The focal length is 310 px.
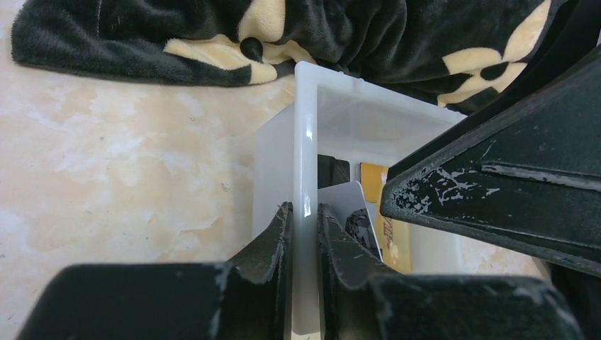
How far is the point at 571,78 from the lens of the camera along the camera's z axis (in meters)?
0.085

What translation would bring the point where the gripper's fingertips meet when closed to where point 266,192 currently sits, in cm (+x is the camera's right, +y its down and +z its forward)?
(-2.3, -0.6, 2.8)

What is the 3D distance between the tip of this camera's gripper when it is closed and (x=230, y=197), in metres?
0.073

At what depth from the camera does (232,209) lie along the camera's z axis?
0.654 ft

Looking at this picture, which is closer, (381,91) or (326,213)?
(326,213)

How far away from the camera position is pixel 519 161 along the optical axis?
0.301ft

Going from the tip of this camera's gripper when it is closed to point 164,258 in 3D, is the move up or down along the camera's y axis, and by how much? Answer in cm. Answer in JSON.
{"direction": "down", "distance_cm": 2.8}

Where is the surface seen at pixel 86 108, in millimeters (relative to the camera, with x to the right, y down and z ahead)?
(-134, -38, 185)

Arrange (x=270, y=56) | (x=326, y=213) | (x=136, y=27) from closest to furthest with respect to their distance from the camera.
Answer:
1. (x=326, y=213)
2. (x=136, y=27)
3. (x=270, y=56)

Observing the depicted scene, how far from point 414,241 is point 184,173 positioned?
17.2 cm

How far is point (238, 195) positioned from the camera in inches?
8.13

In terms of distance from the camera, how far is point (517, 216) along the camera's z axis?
3.65 inches

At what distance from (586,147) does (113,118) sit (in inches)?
8.95

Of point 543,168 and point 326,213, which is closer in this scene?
point 543,168

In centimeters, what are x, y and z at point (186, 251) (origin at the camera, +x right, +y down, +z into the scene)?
(-6.7, 4.6, 17.2)

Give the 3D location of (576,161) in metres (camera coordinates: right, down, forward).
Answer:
(0.077, -0.002, 0.086)

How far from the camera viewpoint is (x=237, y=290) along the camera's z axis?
0.135ft

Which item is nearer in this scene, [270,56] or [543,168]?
[543,168]

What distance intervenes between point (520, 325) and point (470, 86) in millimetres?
450

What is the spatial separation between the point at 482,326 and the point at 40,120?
221 mm

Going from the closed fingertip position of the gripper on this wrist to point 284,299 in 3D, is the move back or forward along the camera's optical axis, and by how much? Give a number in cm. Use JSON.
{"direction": "back", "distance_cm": 6.1}

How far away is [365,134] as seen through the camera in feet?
0.683

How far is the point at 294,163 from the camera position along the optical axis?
0.450 feet

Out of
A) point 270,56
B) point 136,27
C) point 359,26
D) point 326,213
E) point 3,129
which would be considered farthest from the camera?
point 359,26

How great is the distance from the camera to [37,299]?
0.131 metres

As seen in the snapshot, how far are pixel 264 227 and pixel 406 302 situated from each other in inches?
5.83

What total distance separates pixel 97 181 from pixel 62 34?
0.339ft
